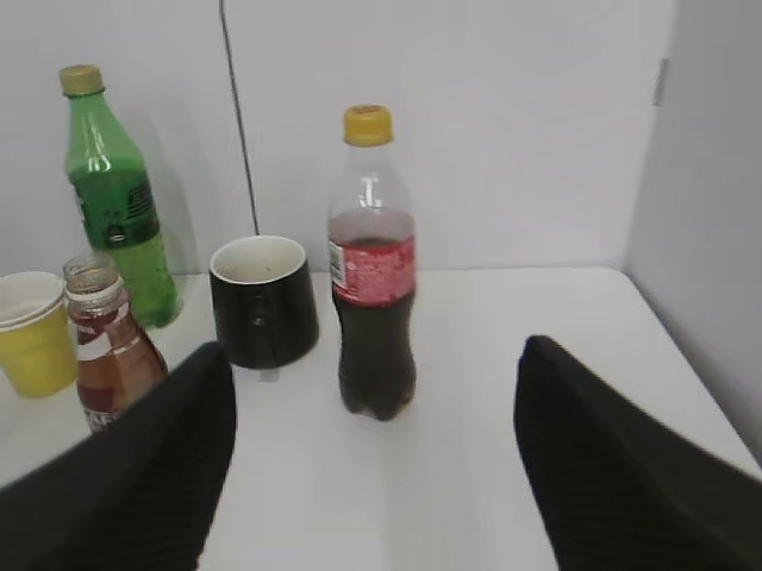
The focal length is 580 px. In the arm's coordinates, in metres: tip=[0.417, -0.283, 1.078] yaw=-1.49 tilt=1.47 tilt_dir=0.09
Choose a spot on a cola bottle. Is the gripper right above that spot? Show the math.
Cola bottle: pixel (372, 226)
Where the gripper would land: below the image
Offset right in the image ≈ -0.006 m
Offset up in the image ≈ 0.228 m
Image right, in the arm's axes = (cos(yaw), sin(yaw)) = (cos(-1.49), sin(-1.49)) = (0.081, -0.997)
Image up, in the arm's axes = (-sin(yaw), cos(yaw)) = (0.997, 0.081)
Move = offset right × image right + offset up × image up = -0.006 × (0.081, -0.997) + 0.228 × (0.997, 0.081) = (0.227, 0.024) m
Target = tip + move = (0.417, -0.283) + (0.227, 0.024) = (0.644, -0.259) m
Distance to move = √(0.227² + 0.024²) = 0.228 m
Lined up (within 0.02 m)? 0.228 ≥ 0.02, so no
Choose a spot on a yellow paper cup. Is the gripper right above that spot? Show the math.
Yellow paper cup: pixel (38, 359)
Where the gripper would land: below the image
Offset right in the image ≈ -0.272 m
Offset up in the image ≈ 0.270 m
Image right, in the arm's axes = (cos(yaw), sin(yaw)) = (cos(-1.49), sin(-1.49)) = (0.081, -0.997)
Image up, in the arm's axes = (-sin(yaw), cos(yaw)) = (0.997, 0.081)
Move = offset right × image right + offset up × image up = -0.272 × (0.081, -0.997) + 0.270 × (0.997, 0.081) = (0.247, 0.293) m
Target = tip + move = (0.417, -0.283) + (0.247, 0.293) = (0.664, 0.010) m
Distance to move = √(0.247² + 0.293²) = 0.383 m
Lined up (within 0.02 m)? 0.383 ≥ 0.02, so no
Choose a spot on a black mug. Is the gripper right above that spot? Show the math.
Black mug: pixel (263, 297)
Where the gripper would land: below the image
Offset right in the image ≈ -0.096 m
Offset up in the image ≈ 0.290 m
Image right, in the arm's axes = (cos(yaw), sin(yaw)) = (cos(-1.49), sin(-1.49)) = (0.081, -0.997)
Image up, in the arm's axes = (-sin(yaw), cos(yaw)) = (0.997, 0.081)
Move = offset right × image right + offset up × image up = -0.096 × (0.081, -0.997) + 0.290 × (0.997, 0.081) = (0.281, 0.119) m
Target = tip + move = (0.417, -0.283) + (0.281, 0.119) = (0.698, -0.164) m
Distance to move = √(0.281² + 0.119²) = 0.305 m
Lined up (within 0.02 m)? 0.305 ≥ 0.02, so no
